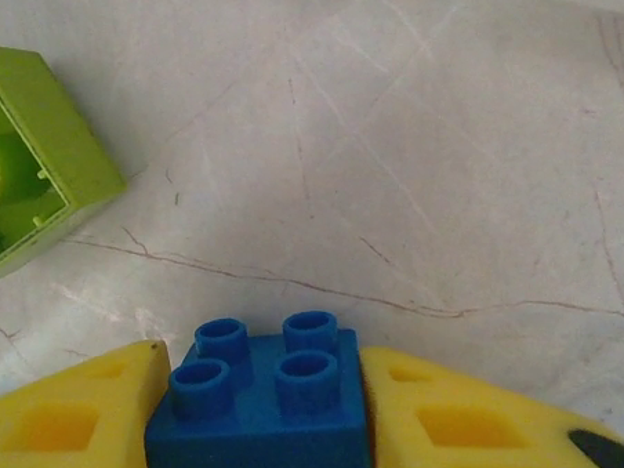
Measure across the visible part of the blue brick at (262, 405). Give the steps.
True size ≈ 3.1 cm
Opposite edges: (159, 405), (363, 405)
Size in the image = 363 - 159 = 204 px
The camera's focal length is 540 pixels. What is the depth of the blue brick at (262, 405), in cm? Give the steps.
Distance = focal length · true size / size in the image = 540 · 3.1 / 204 = 8.2 cm
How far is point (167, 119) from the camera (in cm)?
10.4
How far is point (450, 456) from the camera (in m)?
0.058
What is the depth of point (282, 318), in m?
0.104
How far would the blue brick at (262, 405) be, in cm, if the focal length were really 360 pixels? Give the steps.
Distance = focal length · true size / size in the image = 360 · 3.1 / 204 = 5.5 cm
